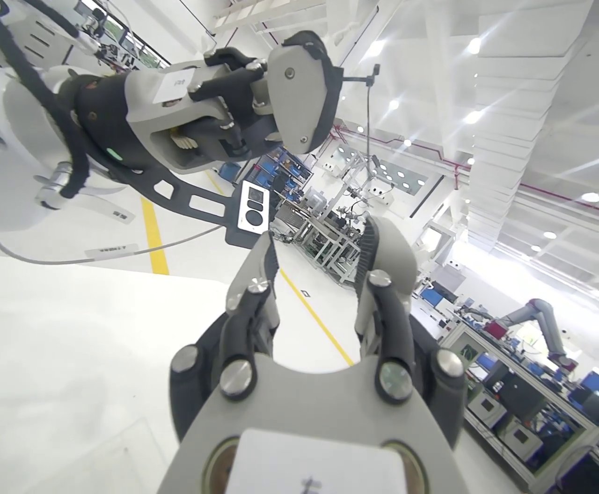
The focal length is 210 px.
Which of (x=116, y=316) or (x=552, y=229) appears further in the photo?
(x=552, y=229)

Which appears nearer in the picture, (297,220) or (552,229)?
(297,220)

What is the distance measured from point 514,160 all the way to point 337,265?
409.25 inches

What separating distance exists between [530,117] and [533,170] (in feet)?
13.23

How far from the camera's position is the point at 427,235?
38.591 ft

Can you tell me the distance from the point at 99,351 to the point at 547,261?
15625mm

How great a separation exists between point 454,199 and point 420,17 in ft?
28.53

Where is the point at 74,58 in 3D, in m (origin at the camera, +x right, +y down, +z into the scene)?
(-2.644, -1.878, 2.237)

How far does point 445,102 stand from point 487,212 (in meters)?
6.74

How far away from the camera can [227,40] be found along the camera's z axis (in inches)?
358.44

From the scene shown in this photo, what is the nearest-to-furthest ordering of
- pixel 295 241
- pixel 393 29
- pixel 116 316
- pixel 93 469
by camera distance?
pixel 93 469, pixel 116 316, pixel 295 241, pixel 393 29

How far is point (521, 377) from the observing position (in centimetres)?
241.5

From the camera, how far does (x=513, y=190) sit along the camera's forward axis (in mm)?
10614

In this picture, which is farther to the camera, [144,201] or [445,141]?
[445,141]

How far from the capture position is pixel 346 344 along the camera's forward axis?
7.637 feet

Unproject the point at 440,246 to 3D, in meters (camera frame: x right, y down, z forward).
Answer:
(6.886, 0.844, 11.619)

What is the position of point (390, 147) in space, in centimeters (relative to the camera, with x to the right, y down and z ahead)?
(397.4, -461.6, 1138.6)

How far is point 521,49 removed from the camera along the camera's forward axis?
6.00m

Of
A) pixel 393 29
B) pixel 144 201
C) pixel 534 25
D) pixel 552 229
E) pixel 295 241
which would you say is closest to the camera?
pixel 144 201

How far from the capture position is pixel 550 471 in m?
1.96

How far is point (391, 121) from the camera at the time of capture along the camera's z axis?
10749mm

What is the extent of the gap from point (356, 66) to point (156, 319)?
7.75 m

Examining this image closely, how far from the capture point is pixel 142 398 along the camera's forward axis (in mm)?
302
